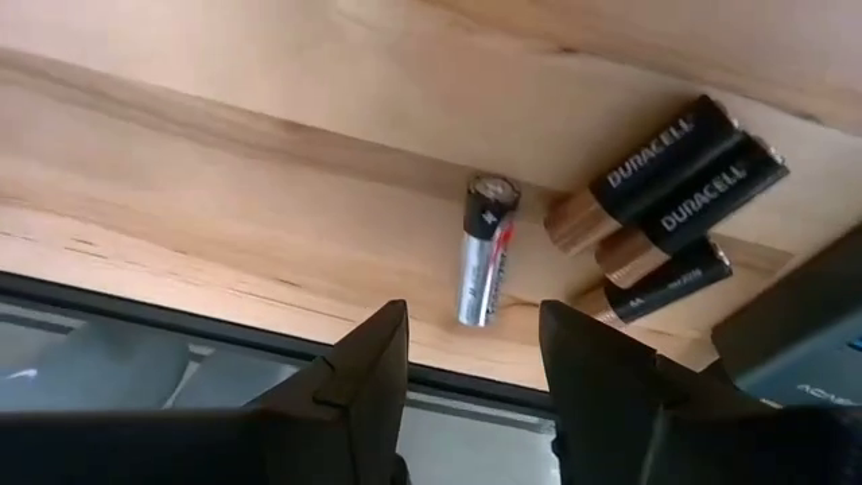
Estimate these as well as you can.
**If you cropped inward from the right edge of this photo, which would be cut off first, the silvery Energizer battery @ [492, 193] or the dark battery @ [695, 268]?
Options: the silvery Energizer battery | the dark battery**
the dark battery

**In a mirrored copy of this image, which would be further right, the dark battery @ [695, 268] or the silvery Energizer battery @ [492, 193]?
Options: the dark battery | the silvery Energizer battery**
the silvery Energizer battery

